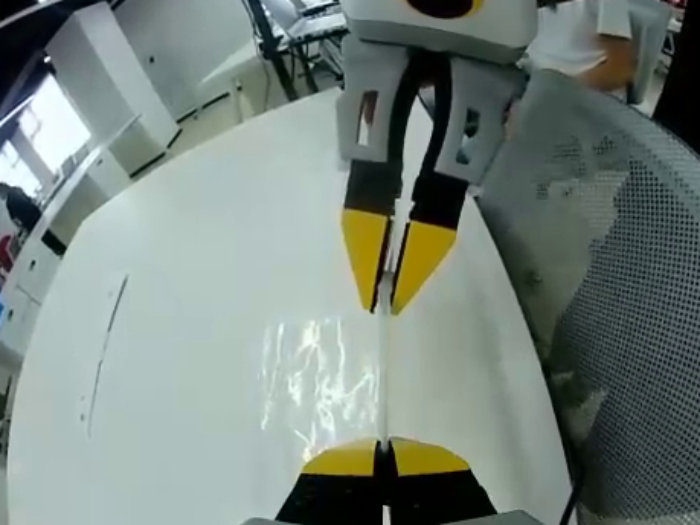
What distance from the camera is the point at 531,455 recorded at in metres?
0.17

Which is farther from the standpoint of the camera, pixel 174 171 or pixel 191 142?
pixel 191 142

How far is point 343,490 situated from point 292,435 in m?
0.20

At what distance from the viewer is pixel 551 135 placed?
0.22m

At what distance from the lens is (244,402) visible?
10.79 inches

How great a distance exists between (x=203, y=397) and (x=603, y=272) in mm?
376

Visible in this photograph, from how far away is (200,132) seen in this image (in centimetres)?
341.1

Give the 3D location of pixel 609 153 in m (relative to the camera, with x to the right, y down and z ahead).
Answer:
(0.182, -0.084, 0.166)

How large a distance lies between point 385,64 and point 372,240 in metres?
0.08

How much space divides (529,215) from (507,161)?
2.58 inches

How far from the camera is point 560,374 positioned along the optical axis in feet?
0.67

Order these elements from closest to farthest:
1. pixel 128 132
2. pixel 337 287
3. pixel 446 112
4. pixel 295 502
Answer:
pixel 295 502 < pixel 446 112 < pixel 337 287 < pixel 128 132

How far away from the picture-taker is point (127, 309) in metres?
0.44

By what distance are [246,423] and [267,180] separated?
0.37 meters

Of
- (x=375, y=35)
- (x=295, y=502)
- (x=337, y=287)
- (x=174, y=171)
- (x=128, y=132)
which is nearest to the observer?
(x=295, y=502)

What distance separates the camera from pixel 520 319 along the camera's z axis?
238 mm

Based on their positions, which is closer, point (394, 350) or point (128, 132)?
point (394, 350)

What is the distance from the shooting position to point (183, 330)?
36.0 centimetres

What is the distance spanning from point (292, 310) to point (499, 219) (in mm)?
232

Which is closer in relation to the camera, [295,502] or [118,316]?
[295,502]

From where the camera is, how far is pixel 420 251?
0.499 ft

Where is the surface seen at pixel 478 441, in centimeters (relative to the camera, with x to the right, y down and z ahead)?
(9.1, 12.8, 19.3)

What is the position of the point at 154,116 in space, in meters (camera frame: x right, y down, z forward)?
(-2.526, -1.901, 3.280)
